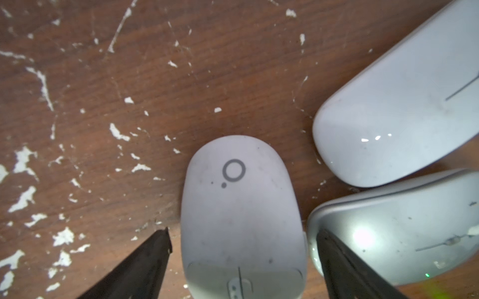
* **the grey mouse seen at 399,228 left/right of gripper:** Right.
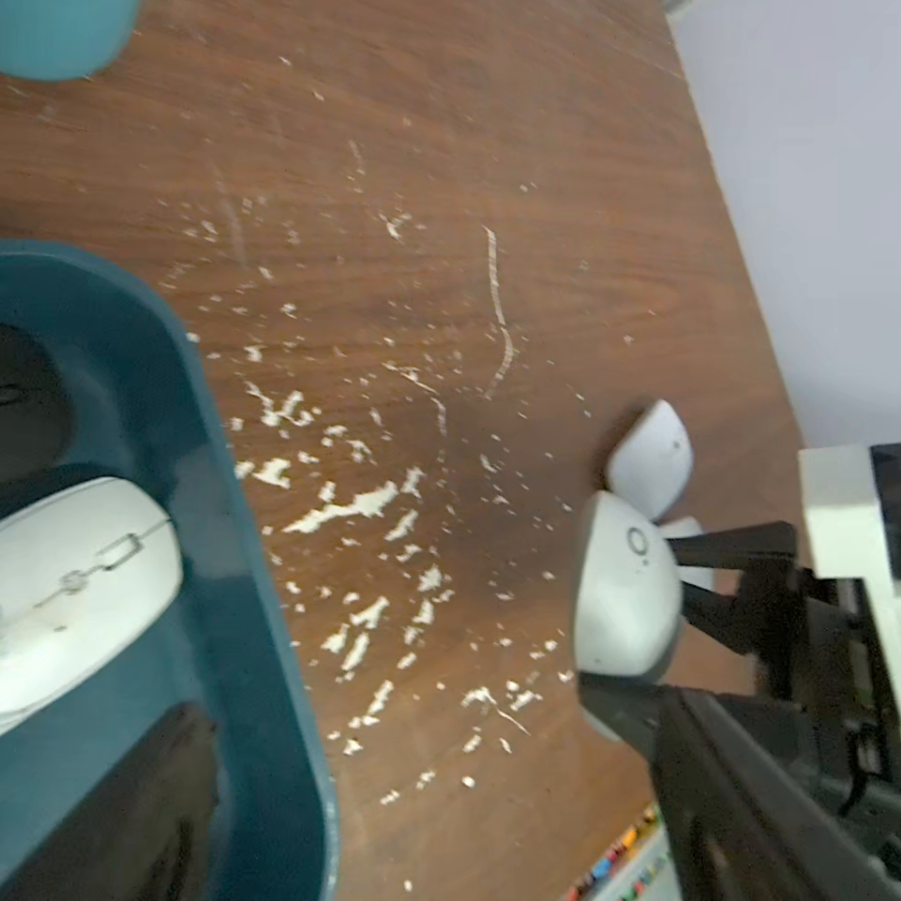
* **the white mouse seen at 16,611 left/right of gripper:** Left.
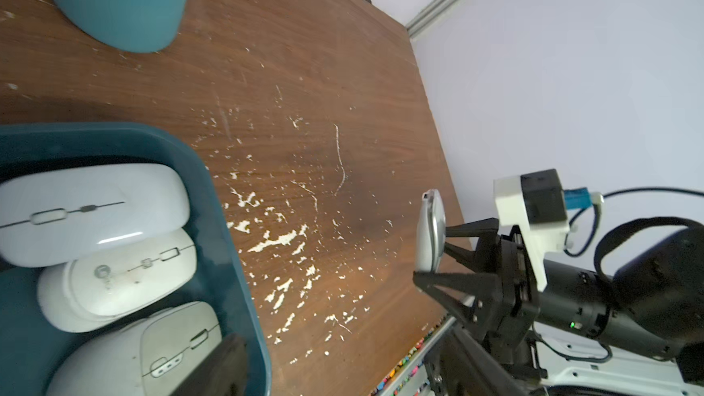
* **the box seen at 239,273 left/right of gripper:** Left.
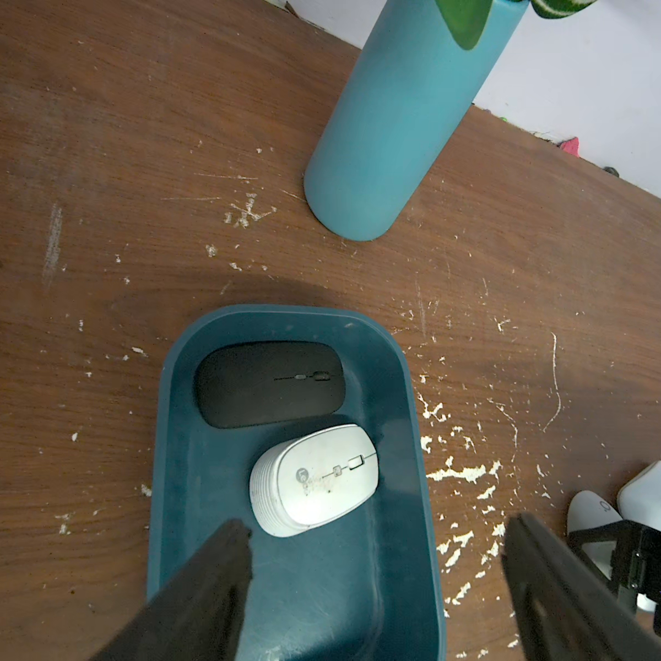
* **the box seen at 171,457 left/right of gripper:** Left.
